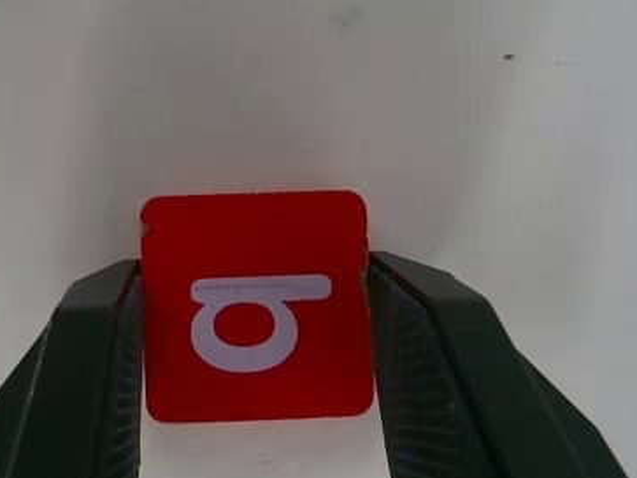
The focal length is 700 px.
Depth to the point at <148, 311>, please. 9.2 centimeters
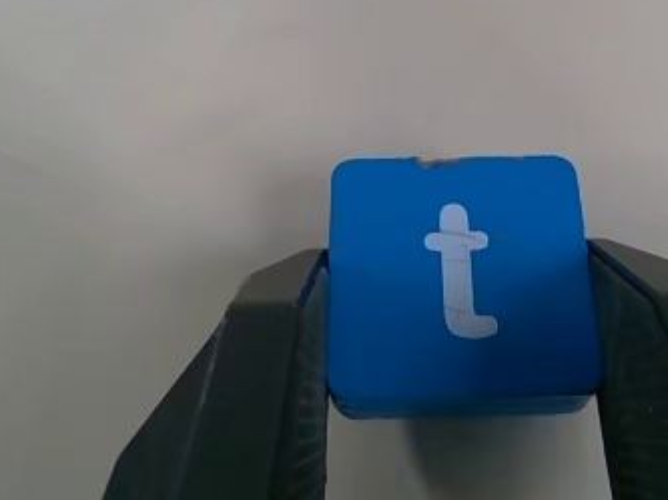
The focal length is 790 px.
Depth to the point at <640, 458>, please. 7.5 centimeters
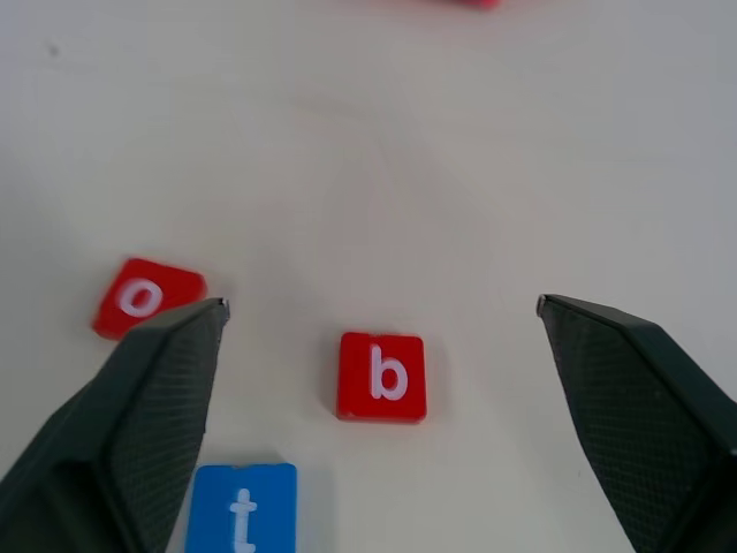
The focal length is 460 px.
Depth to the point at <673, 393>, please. 6.3 centimeters
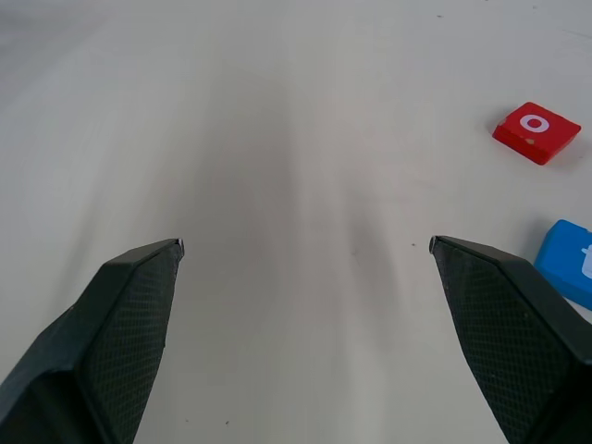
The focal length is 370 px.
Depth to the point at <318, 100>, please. 23.4 centimeters
